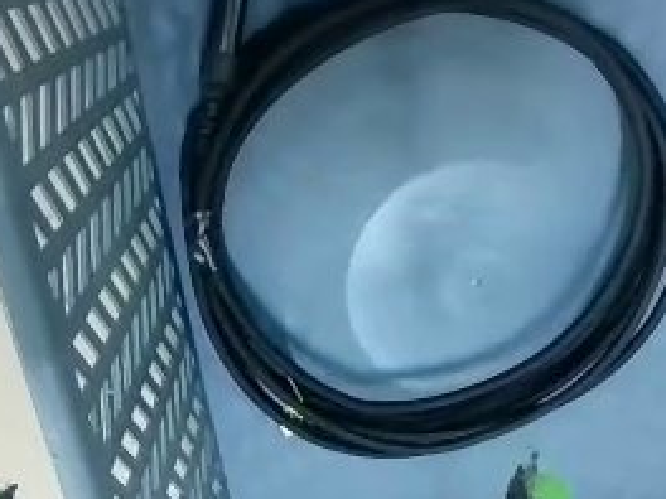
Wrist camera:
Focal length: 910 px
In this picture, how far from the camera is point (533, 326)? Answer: 32.1 cm
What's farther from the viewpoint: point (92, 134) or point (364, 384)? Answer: point (364, 384)
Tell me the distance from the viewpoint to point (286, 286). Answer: 31.1 cm
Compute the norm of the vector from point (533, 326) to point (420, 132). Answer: 8.4 cm
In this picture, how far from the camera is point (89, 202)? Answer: 21.9 cm
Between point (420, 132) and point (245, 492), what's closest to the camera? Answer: point (420, 132)
